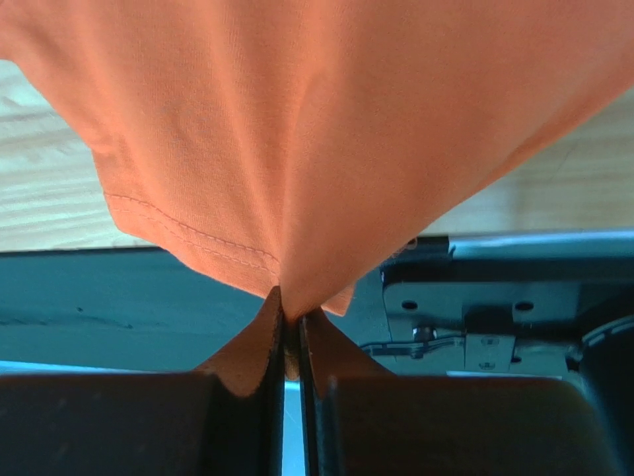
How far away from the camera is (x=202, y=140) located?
0.441 ft

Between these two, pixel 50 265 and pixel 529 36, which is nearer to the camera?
pixel 529 36

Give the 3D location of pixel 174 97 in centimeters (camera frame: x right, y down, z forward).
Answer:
(-4.3, -4.2, 12.5)

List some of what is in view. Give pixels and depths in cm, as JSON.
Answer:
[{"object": "black rail", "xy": [28, 298], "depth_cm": 24.2}, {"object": "orange t-shirt", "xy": [326, 129], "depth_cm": 12.1}]

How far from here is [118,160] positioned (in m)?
0.148

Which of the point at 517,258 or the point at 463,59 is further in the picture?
the point at 517,258

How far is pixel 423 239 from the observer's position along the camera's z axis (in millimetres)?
157

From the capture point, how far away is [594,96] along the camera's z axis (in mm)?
107

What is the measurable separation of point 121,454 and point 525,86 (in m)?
0.113

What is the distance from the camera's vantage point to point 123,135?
0.139m

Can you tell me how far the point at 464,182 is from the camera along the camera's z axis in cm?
12.8

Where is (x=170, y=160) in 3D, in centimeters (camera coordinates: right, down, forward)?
(-4.9, -2.6, 14.1)

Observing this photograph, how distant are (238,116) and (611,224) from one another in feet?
0.394

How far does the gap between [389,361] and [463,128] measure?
0.445ft

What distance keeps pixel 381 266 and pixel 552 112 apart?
80 mm

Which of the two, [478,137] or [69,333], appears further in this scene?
[69,333]

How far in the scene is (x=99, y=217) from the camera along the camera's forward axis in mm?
176

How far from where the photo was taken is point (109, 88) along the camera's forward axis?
0.126 meters
